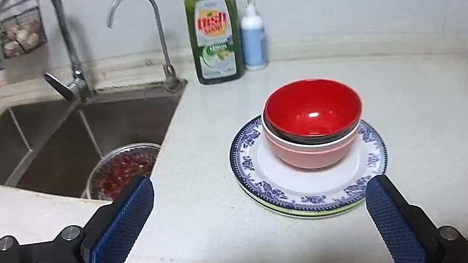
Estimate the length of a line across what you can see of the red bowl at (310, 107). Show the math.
Physical size ~ 12.1 cm
Opposite edges: (263, 110), (361, 105)
Size in the image = sqrt((361 - 263)**2 + (110 - 105)**2) = 98 px
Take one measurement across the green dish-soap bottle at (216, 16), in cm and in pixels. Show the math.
Physical size ~ 10.5 cm
Opposite edges: (187, 21), (237, 14)
Size in the image = sqrt((237 - 187)**2 + (21 - 14)**2) = 50 px
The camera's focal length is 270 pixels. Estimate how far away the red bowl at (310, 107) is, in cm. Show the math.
Distance = focal length * physical size / size in the image = 270 * 12.1 / 98 = 33.3 cm
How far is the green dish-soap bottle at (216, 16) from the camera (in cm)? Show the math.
Distance = focal length * physical size / size in the image = 270 * 10.5 / 50 = 56.7 cm
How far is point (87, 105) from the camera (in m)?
0.619
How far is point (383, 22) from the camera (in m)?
0.664
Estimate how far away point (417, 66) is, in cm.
62.5
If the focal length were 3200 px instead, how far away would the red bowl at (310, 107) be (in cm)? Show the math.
Distance = focal length * physical size / size in the image = 3200 * 12.1 / 98 = 395.1 cm
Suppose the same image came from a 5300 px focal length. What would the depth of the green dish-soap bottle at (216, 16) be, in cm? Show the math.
Distance = focal length * physical size / size in the image = 5300 * 10.5 / 50 = 1113.0 cm
